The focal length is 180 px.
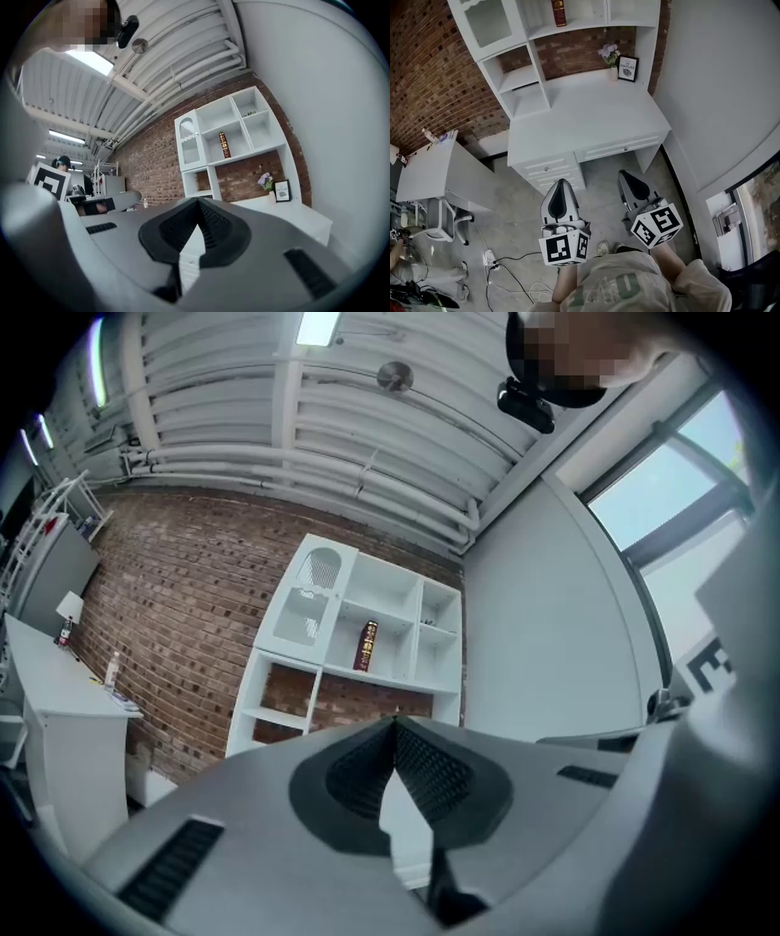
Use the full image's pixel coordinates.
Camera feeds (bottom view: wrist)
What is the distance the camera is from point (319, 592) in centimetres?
80.2

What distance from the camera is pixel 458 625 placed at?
1053 mm

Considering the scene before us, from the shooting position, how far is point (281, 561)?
1131 mm

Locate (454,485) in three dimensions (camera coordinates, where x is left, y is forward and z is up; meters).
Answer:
(-0.561, 1.367, 1.239)

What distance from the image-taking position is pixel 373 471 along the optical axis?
1276 millimetres

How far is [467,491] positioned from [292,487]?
1.516 metres

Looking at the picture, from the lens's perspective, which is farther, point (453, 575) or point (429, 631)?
point (453, 575)

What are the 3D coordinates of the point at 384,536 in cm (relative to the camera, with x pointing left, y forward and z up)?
(5.8, 153.2, 77.3)

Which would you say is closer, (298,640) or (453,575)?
(298,640)

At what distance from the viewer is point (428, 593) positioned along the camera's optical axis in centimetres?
118.9

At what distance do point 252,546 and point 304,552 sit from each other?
65.2cm

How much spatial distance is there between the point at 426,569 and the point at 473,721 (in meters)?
1.261

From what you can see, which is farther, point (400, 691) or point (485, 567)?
point (485, 567)

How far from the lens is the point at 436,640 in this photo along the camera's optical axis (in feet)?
3.655

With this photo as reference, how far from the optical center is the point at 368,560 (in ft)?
3.303

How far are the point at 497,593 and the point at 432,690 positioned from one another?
0.903 meters

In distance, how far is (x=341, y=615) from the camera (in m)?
1.000
